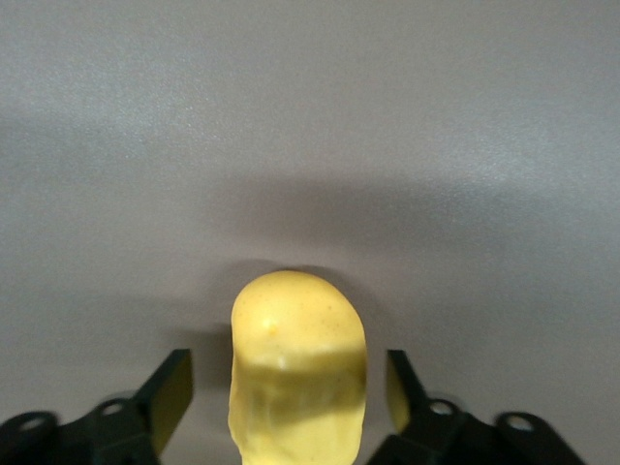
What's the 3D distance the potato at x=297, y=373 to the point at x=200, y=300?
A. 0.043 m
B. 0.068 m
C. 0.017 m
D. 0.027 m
B

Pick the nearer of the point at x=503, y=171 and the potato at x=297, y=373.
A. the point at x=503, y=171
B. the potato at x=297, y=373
B

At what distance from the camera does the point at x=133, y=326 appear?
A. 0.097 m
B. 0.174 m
B

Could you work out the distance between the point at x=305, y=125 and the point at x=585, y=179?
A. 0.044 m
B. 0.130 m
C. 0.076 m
B

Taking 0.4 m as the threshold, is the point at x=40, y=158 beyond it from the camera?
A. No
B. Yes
A

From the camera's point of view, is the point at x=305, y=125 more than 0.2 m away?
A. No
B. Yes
A

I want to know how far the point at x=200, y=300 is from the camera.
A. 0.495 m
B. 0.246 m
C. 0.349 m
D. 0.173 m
D

